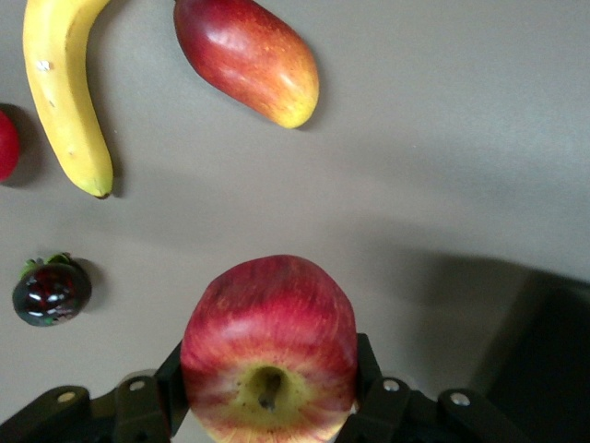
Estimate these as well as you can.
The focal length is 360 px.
Give me the depth of the spot at (194, 66). Measure in mm. 252 mm.
Judging from the image, how far is the spot at (17, 38) from the spot at (538, 335) in mm? 524 mm.
Report the depth value at the spot at (268, 206). Measure in mm. 324 mm.
Which of the spot at (560, 316) or the spot at (81, 347) is the shorter distance from the camera? The spot at (560, 316).
Q: distance between the spot at (268, 206) and the spot at (81, 347) in mm? 266 mm.
Give the 3D distance separating the spot at (399, 362) and the spot at (560, 316). Measure in mm. 151 mm.
